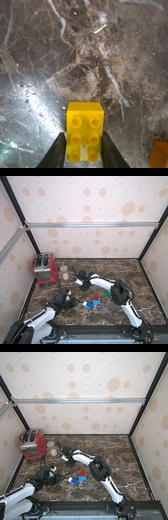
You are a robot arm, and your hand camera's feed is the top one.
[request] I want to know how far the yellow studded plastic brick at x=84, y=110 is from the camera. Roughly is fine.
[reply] Approx. 0.08 m.
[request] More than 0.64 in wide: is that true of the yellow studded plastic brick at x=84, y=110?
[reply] Yep.
